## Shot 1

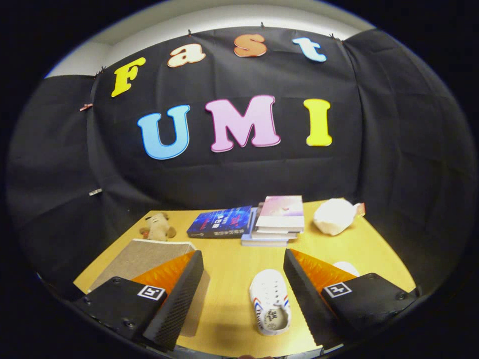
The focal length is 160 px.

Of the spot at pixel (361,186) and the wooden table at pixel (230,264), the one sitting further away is the spot at pixel (361,186).
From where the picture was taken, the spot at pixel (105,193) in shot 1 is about 36 inches away.
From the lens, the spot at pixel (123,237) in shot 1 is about 26 inches away.
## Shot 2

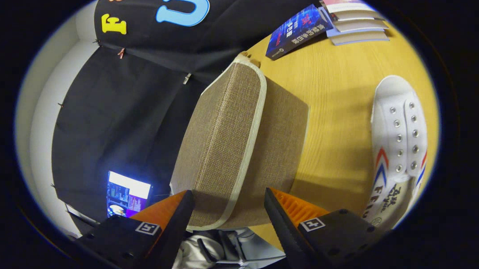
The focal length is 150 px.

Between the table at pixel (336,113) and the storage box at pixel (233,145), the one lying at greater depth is the table.
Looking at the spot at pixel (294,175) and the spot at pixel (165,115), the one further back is the spot at pixel (165,115).
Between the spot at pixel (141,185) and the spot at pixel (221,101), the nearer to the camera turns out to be the spot at pixel (221,101).
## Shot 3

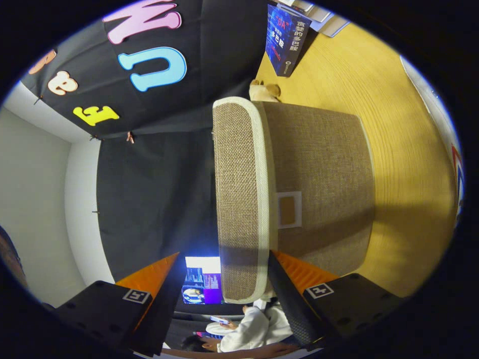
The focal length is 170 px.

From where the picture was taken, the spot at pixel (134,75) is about 21 inches away.
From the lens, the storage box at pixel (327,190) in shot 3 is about 7 inches away.
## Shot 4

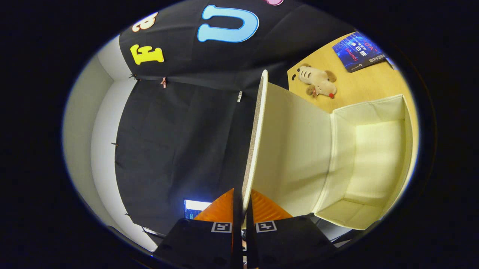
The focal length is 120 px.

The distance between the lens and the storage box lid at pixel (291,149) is 7 inches.
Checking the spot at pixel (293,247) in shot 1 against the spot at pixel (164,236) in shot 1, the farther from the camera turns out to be the spot at pixel (164,236) in shot 1.
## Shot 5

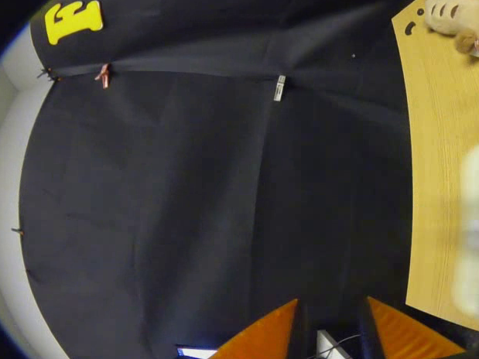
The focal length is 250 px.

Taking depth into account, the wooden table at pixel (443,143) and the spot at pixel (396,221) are 21 inches apart.
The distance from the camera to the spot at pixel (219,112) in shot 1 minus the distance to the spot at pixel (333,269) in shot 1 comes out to 27 inches.
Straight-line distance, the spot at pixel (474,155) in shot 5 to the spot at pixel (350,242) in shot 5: 23 inches.
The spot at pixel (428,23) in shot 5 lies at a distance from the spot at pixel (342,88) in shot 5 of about 21 inches.
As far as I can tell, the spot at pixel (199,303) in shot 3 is 37 inches from the camera.
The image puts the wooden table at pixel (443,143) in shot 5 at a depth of 14 inches.
